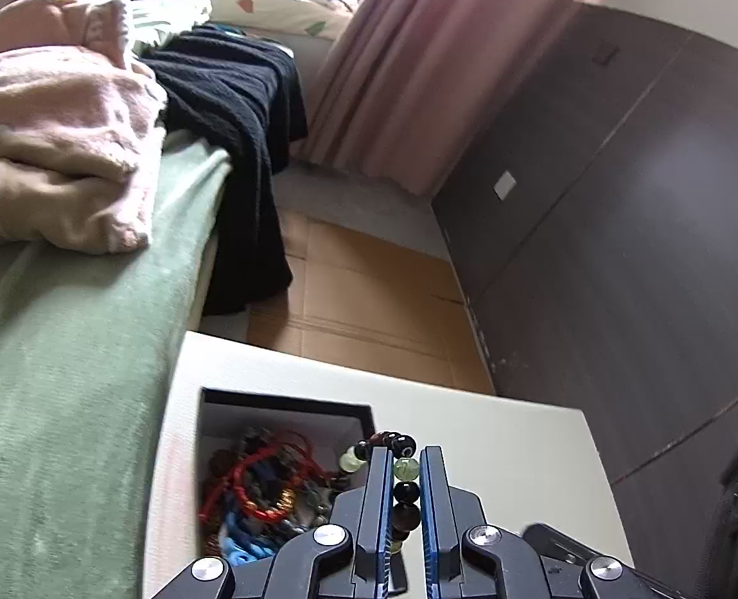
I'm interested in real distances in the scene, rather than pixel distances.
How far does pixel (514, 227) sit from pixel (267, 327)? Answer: 79.5 cm
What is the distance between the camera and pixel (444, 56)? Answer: 122.8 cm
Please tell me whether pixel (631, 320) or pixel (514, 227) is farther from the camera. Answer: Pixel (514, 227)
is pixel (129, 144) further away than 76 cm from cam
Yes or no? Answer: No
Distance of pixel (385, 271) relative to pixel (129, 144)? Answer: 96.5 cm
